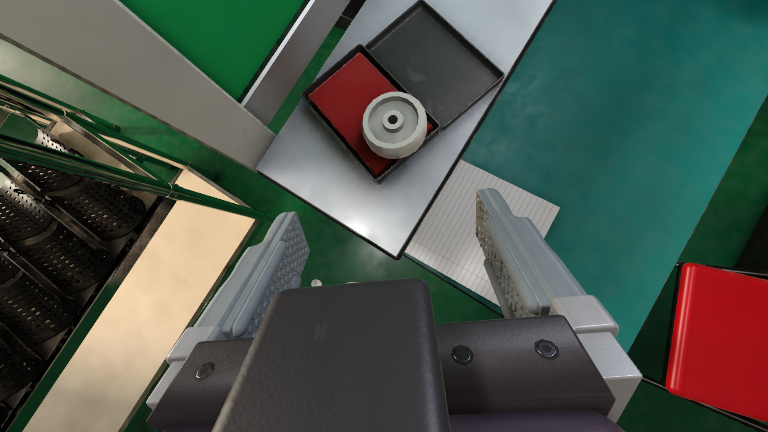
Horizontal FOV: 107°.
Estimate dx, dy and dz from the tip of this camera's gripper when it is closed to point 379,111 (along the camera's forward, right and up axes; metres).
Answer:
(0.073, -0.005, 0.087)

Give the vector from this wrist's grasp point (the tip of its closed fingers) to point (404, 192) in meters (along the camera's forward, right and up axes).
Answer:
(0.091, 0.016, 0.024)

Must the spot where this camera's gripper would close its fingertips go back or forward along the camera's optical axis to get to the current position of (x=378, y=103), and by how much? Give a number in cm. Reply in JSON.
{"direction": "forward", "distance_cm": 7.1}

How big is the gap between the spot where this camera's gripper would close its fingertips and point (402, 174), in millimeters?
102

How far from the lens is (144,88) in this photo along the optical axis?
0.159 m

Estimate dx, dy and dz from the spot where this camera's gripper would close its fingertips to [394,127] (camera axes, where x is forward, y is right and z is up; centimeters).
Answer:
(6.3, 0.6, 7.1)

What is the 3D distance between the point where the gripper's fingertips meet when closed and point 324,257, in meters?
1.224

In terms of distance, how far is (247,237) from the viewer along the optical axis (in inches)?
46.64

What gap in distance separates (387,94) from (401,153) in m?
0.049

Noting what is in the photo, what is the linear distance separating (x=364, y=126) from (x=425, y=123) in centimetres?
4.7

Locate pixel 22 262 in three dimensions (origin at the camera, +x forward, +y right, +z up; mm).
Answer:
(712, -893, -115)

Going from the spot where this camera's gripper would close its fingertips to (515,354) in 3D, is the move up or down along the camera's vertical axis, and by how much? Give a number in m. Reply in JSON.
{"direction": "down", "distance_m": 0.026}

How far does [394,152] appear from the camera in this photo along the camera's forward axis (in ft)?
0.726

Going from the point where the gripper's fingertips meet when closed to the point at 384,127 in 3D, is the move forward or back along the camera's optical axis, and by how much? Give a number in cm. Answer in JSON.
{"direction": "forward", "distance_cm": 6.7}

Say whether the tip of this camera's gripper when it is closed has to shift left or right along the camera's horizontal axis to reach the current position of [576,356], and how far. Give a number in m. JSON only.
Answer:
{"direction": "right", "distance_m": 0.038}

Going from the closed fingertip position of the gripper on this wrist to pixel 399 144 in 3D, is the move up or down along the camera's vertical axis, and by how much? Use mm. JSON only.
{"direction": "up", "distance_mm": 58}

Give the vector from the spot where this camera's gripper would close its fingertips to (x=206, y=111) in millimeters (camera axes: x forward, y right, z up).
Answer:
(40, -124, 75)

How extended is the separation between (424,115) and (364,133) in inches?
1.89

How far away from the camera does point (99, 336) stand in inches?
47.44

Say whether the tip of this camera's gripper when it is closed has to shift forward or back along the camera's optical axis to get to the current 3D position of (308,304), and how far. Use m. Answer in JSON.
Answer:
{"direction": "back", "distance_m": 0.105}
